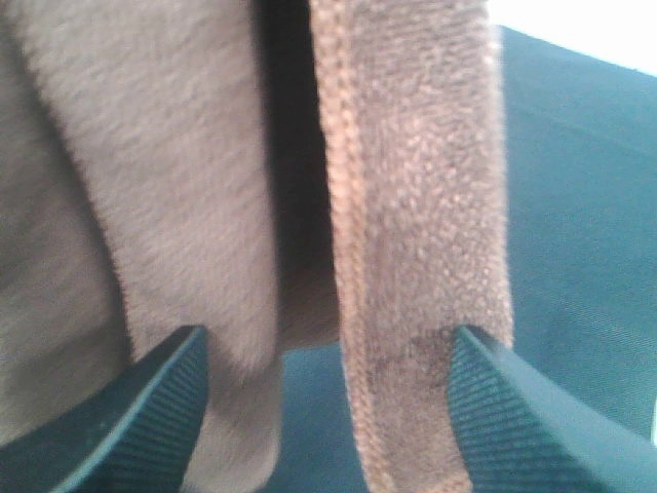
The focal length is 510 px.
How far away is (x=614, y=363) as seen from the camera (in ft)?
1.332

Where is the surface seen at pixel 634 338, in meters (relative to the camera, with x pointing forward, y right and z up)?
(0.420, 0.248, -0.089)

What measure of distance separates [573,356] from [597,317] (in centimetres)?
4.7

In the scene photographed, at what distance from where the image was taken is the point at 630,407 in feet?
1.259

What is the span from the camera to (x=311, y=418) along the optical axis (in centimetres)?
35.9

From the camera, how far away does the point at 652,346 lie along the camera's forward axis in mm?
415

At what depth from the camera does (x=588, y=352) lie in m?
0.412

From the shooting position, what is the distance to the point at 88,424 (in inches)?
3.22

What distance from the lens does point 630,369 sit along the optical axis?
402mm

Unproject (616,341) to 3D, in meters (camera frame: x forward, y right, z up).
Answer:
(0.418, 0.232, -0.091)

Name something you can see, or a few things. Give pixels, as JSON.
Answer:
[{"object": "towel", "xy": [411, 204]}]

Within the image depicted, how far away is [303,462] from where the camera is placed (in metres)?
0.338
